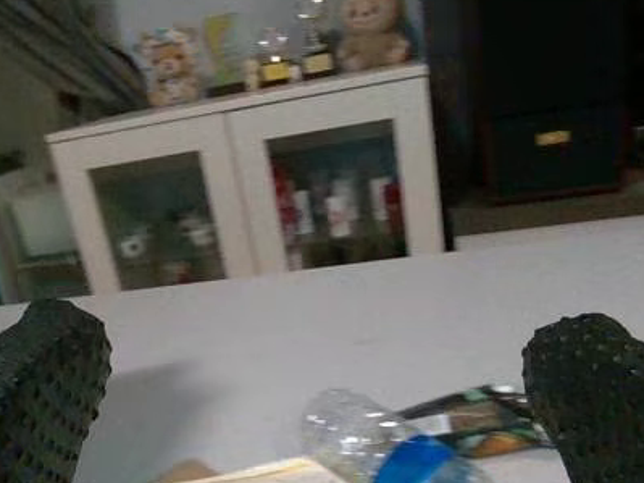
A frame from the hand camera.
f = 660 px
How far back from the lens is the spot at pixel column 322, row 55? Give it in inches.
54.0 in from the camera.
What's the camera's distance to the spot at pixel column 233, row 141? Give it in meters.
Somewhere near 1.165 m.
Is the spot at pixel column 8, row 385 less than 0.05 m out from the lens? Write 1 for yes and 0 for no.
0
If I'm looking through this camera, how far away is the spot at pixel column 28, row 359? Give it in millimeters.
Looks like 72 mm.
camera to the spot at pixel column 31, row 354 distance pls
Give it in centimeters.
Roughly 7.3 cm.
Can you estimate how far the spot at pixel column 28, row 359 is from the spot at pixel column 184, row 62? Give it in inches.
It comes to 54.5 in.
